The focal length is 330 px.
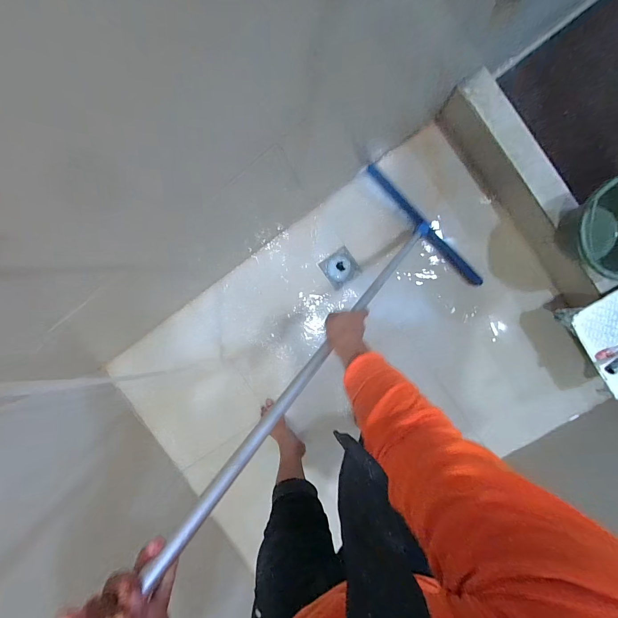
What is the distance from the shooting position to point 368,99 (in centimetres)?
106.6

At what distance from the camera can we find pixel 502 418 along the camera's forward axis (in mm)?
1377

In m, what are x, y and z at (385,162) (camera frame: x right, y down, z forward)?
(0.267, -0.511, 1.153)

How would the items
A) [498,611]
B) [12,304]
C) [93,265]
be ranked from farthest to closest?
[93,265]
[12,304]
[498,611]

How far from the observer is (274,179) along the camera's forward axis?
1150 mm

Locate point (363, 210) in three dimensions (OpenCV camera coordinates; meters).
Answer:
(0.192, -0.349, 1.172)

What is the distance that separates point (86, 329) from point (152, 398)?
36.0 centimetres

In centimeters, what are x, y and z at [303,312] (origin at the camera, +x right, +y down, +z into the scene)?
(-2.1, 1.4, 124.0)

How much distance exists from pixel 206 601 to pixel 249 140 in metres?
1.656

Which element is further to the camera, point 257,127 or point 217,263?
point 217,263

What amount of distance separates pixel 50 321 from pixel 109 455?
53.3cm

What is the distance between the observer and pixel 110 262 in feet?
3.802

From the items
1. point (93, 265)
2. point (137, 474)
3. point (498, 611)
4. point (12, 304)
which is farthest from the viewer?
point (137, 474)

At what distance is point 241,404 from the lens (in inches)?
50.28

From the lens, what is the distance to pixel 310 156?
1.132 meters

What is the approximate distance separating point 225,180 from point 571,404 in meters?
1.459

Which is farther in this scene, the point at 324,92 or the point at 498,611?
the point at 324,92

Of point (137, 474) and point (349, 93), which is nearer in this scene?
point (349, 93)

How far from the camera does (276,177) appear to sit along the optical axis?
114.8 centimetres

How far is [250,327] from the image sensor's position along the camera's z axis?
1.255 metres

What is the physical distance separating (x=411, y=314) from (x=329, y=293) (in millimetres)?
321

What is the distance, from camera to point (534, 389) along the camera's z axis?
1.258 m

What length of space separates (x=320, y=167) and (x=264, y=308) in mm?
545
